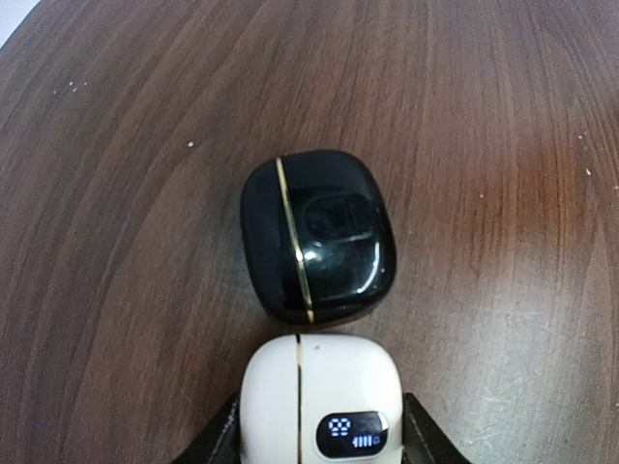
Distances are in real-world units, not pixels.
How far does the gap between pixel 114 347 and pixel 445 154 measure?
0.489ft

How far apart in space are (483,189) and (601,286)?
0.077 meters

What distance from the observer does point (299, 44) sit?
13.8 cm

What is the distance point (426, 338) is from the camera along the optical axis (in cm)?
10.4

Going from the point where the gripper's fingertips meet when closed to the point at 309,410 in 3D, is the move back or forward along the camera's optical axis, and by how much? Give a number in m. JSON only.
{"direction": "back", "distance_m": 0.020}

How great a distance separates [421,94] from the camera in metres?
0.132

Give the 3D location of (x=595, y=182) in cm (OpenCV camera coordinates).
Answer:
(14.5, -3.1, 12.6)

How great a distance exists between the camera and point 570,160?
128mm

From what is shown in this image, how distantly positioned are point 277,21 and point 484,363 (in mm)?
183

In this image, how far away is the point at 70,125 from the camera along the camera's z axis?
12.4 centimetres

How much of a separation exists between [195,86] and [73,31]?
0.131 m

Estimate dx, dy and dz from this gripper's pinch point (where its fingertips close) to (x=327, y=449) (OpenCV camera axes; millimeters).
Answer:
(1, -2, -24)

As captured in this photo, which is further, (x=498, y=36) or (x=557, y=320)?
(x=498, y=36)

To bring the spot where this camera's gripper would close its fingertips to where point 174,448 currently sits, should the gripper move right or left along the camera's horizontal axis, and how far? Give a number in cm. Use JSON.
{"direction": "left", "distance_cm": 5.1}

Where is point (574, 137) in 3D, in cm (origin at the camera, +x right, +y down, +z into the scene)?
(13.8, -5.6, 13.2)

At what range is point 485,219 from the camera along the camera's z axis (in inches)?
4.60

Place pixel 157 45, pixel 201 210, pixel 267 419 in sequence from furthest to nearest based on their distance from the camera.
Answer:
pixel 157 45 > pixel 201 210 > pixel 267 419

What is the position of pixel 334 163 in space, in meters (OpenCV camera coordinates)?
(0.005, -0.024, 0.097)

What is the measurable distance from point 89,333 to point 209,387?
52 mm

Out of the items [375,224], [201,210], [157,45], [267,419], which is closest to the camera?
[267,419]

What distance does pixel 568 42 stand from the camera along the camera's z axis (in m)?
0.159

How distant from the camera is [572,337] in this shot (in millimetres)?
105

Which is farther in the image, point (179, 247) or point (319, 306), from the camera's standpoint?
point (179, 247)

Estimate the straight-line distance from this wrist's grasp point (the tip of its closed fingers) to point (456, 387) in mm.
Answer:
48

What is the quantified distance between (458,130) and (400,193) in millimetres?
44

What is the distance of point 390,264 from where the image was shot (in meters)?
0.093

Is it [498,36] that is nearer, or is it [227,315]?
[227,315]
